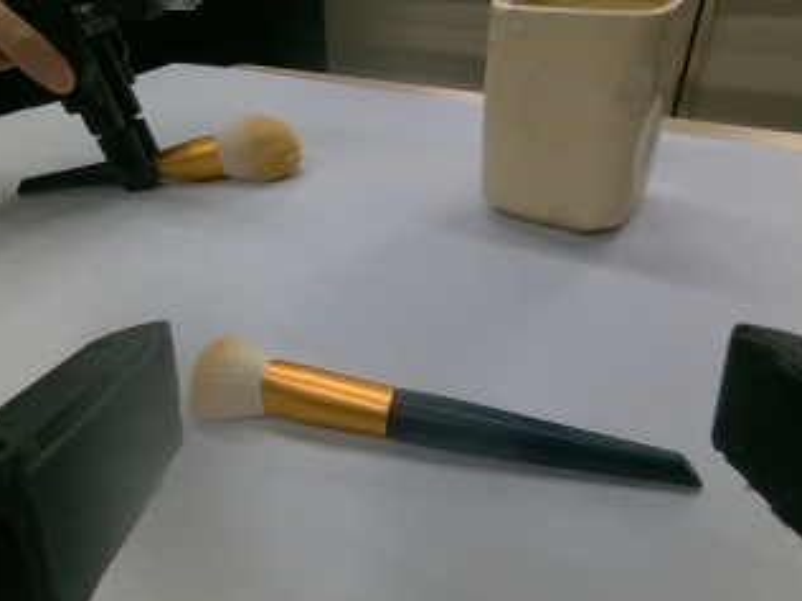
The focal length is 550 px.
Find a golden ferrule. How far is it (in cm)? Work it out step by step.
Pixel: (310, 396)
Endpoints: (263, 385), (386, 413)
Apparent size = √((386 - 263)² + (413 - 385)²) = 126 px
Physical size ≈ 4.5 cm
Distance = focal length · physical size / apparent size = 550 · 4.5 / 126 = 19.6 cm
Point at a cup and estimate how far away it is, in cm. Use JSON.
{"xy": [579, 54], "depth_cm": 24.3}
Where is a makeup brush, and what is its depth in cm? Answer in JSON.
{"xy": [244, 384], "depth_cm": 19.2}
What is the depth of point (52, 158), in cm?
42.9
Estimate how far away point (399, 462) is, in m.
0.184
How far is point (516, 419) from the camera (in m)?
0.181
